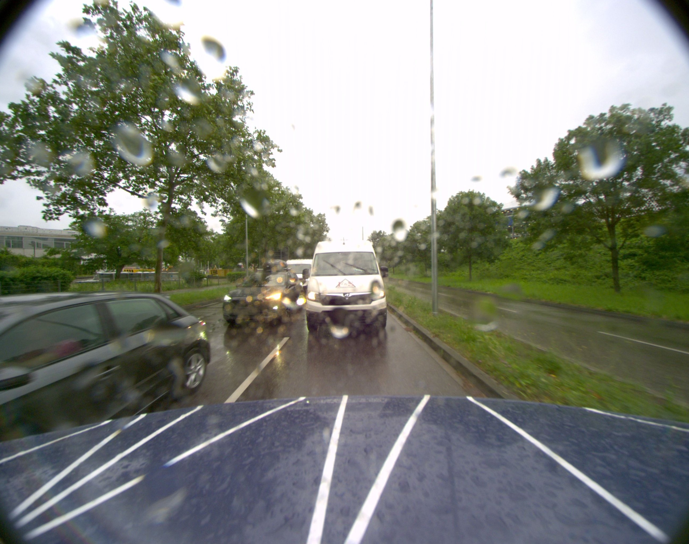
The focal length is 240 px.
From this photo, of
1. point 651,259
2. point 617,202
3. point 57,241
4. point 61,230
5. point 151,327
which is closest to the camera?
point 151,327

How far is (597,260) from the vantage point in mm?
18112

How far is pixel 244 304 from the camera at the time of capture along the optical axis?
6.62 m

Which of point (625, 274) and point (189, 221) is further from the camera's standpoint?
point (625, 274)

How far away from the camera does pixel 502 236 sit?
22.9m

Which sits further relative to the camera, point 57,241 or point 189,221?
point 57,241

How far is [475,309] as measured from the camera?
1083cm

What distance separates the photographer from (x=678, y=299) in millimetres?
10601

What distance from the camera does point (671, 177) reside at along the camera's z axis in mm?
10152

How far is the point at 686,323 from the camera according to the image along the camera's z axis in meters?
7.19

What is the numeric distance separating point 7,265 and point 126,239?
25.4 feet

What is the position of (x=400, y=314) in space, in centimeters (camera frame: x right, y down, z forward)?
(184, 133, 809)

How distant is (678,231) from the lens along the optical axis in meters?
9.15

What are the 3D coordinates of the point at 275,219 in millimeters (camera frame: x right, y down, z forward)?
(-7023, -5498, 24251)

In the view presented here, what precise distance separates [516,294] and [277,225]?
22276 mm

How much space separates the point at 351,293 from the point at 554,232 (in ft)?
40.1

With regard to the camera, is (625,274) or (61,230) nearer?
(625,274)

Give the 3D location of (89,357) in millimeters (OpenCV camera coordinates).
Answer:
(-2123, 681, 2004)

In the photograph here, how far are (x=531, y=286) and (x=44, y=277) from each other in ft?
106

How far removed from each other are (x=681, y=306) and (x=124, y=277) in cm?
4584

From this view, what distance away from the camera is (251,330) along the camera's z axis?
22.9 ft

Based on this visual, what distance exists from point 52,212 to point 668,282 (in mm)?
29811

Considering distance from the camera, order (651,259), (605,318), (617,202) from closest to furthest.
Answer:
(605,318), (651,259), (617,202)
